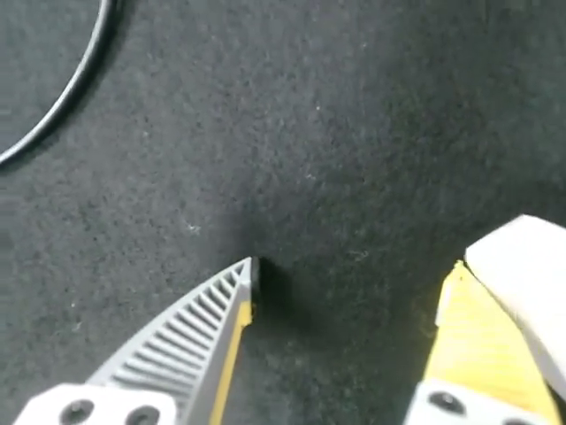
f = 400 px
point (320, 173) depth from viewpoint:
126 mm.
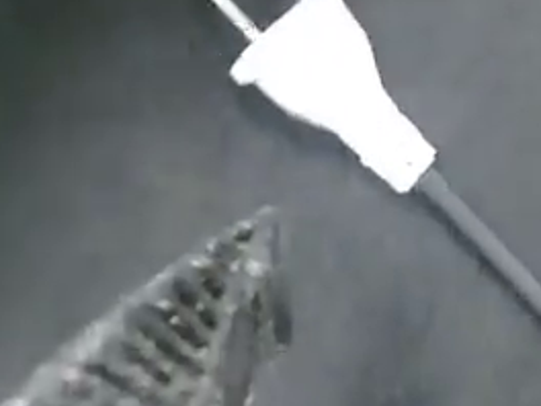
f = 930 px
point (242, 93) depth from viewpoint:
174 mm.
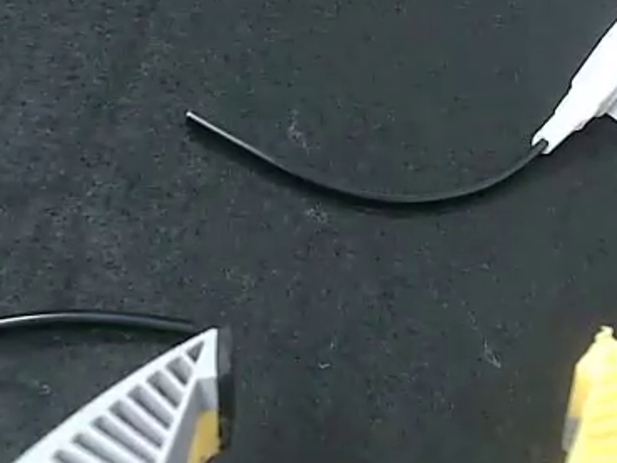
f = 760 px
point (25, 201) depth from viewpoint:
204 mm.
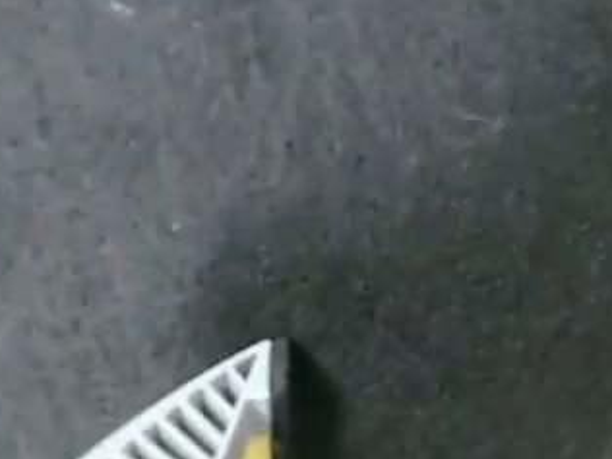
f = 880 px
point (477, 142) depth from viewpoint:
127 mm.
